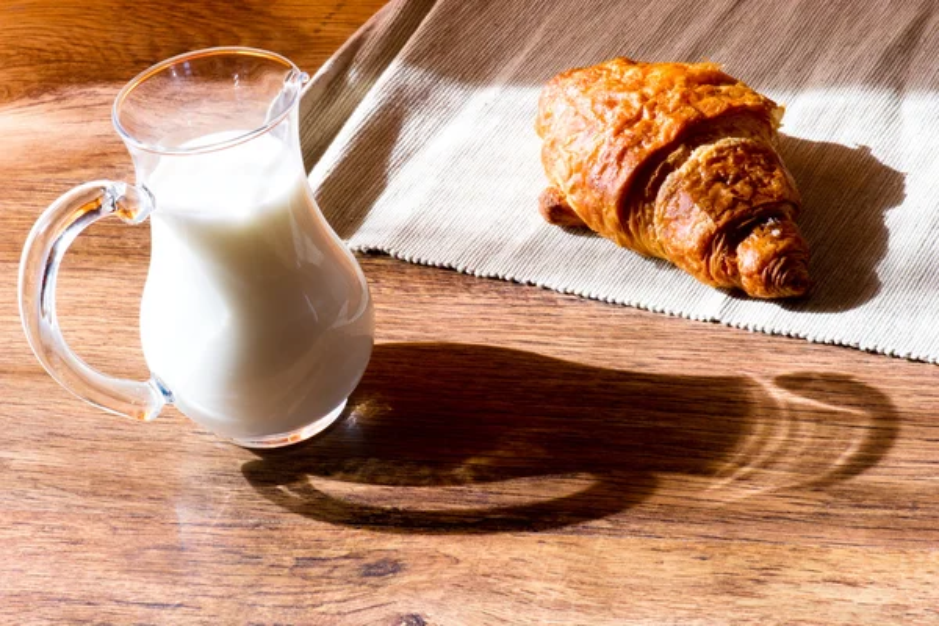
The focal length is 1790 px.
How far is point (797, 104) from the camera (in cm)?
80.7
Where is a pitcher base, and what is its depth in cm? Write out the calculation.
Position in the image: (293, 434)
Opposite edges: (232, 442), (341, 413)
Span in pixels = √((341 − 232)² + (442 − 413)²) = 113 px
Actual span ≈ 4.2 cm
Distance = focal length × actual span / span in pixels = 1790 × 4.2 / 113 = 66.5 cm
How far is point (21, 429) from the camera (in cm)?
68.4
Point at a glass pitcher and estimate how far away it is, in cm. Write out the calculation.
Position in the image: (216, 259)
Opposite edges: (182, 55), (251, 446)
Span in pixels = √((251 − 182)² + (446 − 55)²) = 397 px
Actual span ≈ 13.8 cm
Distance = focal length × actual span / span in pixels = 1790 × 13.8 / 397 = 62.2 cm
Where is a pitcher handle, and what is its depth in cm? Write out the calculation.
Position in the image: (44, 296)
Opposite edges: (66, 193), (97, 406)
Span in pixels = √((97 − 66)² + (406 − 193)²) = 215 px
Actual span ≈ 7.2 cm
Distance = focal length × actual span / span in pixels = 1790 × 7.2 / 215 = 59.9 cm
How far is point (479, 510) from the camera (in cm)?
63.0
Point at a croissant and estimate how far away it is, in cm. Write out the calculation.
Position in the image: (673, 171)
Opposite edges: (545, 86), (808, 259)
Span in pixels = √((808 − 545)² + (259 − 86)²) = 315 px
Actual span ≈ 12.7 cm
Distance = focal length × actual span / span in pixels = 1790 × 12.7 / 315 = 72.2 cm
